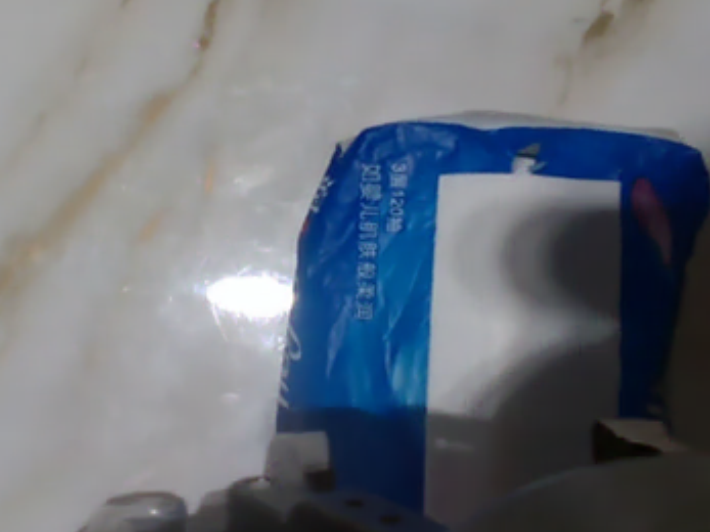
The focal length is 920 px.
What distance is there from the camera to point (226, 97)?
0.282 m

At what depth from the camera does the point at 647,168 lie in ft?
0.770

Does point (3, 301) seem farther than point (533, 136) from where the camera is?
Yes

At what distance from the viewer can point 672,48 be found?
0.279 metres

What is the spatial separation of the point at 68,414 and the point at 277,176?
9.7cm

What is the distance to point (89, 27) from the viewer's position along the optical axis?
0.285 metres

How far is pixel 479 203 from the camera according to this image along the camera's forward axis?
0.228 m

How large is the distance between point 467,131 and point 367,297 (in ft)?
0.162

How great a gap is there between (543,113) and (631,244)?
0.064m

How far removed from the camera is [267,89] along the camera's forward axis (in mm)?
282

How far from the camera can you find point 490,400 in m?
0.229

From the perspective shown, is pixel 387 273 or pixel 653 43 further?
pixel 653 43

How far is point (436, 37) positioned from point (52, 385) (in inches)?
6.24

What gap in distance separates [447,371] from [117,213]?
0.117 metres

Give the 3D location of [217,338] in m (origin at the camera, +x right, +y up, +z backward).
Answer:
(-0.042, -0.022, -0.280)

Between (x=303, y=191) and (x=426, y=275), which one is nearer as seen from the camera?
(x=426, y=275)

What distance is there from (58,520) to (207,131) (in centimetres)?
12.7

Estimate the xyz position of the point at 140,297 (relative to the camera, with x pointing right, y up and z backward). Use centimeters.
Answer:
(-6.6, -1.0, -28.1)

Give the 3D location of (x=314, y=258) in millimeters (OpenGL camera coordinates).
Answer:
(-11, 2, -249)

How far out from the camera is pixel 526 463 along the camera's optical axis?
230mm

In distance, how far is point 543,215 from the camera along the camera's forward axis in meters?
0.227
